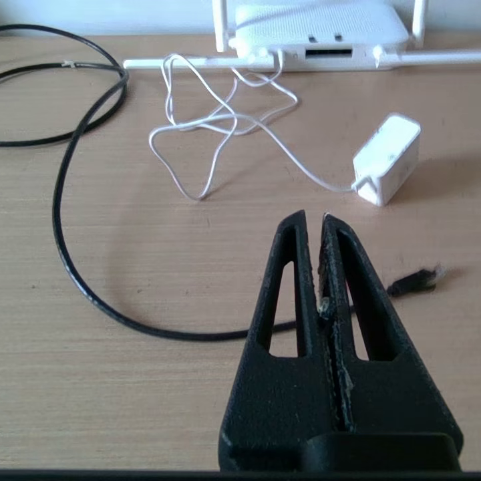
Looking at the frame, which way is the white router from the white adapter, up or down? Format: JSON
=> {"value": "up"}
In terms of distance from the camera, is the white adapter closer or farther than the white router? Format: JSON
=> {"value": "closer"}
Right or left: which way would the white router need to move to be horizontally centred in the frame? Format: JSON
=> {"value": "left"}
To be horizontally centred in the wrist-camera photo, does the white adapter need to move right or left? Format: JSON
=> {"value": "left"}
